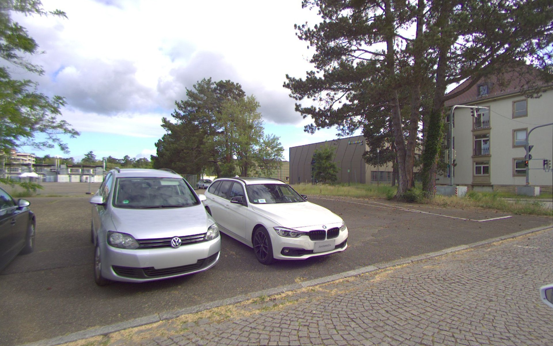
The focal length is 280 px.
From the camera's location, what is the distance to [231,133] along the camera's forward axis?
4501 cm

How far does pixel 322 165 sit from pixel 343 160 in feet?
53.4

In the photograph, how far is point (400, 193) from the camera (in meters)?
17.4

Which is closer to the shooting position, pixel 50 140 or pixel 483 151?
pixel 50 140

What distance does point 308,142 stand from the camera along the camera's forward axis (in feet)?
234

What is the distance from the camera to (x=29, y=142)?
11142 millimetres

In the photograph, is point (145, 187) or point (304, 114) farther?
point (304, 114)

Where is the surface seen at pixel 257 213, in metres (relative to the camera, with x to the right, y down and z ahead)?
(-0.40, 0.68, 5.24)

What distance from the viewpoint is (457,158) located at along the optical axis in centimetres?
4107

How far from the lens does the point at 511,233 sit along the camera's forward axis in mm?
8215

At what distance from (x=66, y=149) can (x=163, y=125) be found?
35956 mm

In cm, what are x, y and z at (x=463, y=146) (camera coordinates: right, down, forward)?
(2632, -387, 4043)

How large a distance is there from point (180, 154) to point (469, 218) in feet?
151

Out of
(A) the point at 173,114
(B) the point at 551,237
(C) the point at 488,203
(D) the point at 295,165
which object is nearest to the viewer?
(B) the point at 551,237

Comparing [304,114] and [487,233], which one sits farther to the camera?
[304,114]

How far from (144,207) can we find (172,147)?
4627 centimetres

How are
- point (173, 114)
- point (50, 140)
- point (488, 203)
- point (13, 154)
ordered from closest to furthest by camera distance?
point (13, 154), point (50, 140), point (488, 203), point (173, 114)

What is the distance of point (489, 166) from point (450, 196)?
1082 inches

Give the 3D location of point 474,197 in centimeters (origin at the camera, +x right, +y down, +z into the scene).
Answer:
(1123, 121, 1622)

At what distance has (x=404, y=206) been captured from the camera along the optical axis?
1342 centimetres

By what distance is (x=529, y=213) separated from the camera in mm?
11380

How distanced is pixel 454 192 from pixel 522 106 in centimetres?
2618

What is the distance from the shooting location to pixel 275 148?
4267 centimetres
